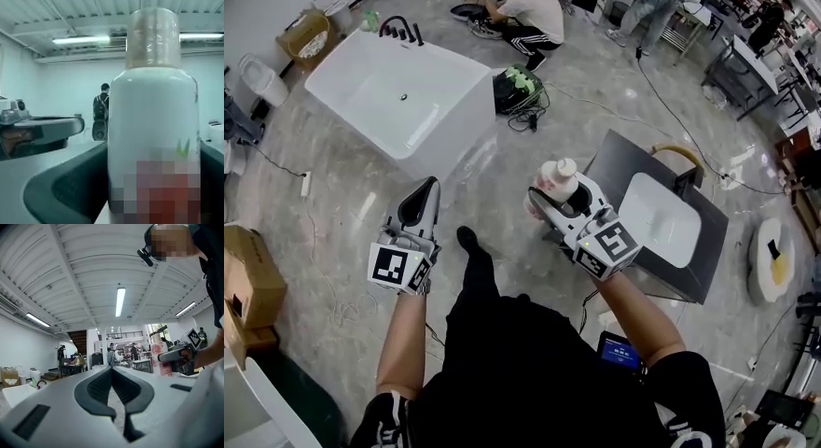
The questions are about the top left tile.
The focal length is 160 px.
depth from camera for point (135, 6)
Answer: about 2.16 m
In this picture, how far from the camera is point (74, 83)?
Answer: about 4.12 m
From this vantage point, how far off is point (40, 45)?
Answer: about 3.67 m
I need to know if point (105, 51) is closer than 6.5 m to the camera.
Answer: yes
